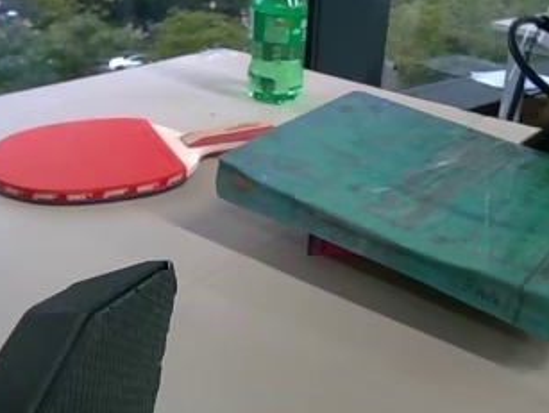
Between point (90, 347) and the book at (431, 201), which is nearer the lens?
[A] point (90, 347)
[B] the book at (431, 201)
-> A
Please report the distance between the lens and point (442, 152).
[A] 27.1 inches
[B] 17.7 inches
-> B
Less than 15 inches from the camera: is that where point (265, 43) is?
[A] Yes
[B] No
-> B
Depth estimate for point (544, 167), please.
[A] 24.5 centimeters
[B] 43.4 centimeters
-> B
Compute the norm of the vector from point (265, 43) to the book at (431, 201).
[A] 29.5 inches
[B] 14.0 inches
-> B
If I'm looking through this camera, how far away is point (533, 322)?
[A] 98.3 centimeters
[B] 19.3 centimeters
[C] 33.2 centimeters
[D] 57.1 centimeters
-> C
